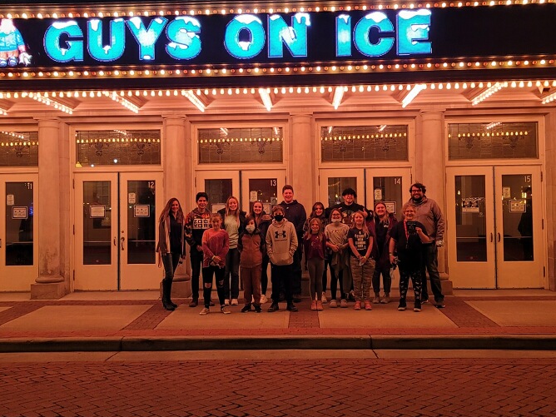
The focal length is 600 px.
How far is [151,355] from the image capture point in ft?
26.0

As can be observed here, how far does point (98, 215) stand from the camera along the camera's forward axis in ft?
41.7

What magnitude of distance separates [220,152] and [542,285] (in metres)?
7.29

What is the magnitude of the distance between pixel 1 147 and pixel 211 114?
4.70 m

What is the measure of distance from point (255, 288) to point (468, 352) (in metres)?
3.77

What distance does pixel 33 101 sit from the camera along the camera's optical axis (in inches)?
458

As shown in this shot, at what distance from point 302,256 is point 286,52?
3998 millimetres

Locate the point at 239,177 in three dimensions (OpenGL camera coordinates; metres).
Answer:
(-0.82, 0.65, -12.57)

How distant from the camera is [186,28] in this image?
9588mm

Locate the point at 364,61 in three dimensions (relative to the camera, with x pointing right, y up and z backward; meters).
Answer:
(1.38, 2.36, -9.53)

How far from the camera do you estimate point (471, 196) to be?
40.9ft

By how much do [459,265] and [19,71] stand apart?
9125 millimetres

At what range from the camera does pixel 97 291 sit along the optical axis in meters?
12.6

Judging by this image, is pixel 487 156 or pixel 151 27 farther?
pixel 487 156

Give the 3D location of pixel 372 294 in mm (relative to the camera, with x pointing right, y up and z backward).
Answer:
(1880, -1705, -11866)

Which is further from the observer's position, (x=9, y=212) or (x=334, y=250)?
(x=9, y=212)

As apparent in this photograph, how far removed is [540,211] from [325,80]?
5869mm

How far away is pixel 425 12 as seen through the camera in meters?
9.42

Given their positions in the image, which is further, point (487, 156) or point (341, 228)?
point (487, 156)

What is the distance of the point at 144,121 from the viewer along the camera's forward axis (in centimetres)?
1260

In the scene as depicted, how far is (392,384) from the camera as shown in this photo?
20.8 ft
